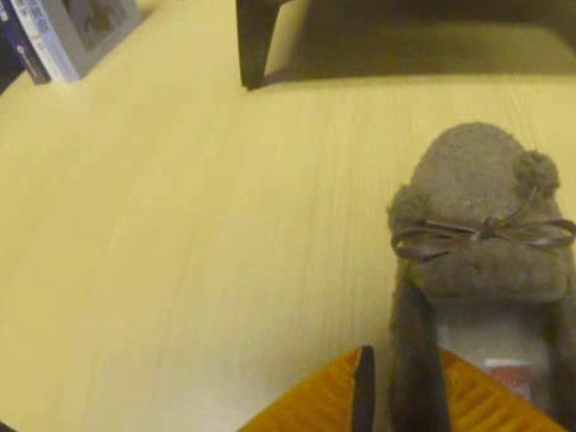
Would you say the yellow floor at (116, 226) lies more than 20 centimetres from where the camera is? Yes.
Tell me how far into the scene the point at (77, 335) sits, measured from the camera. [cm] 25.3
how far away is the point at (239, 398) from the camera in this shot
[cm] 20.6
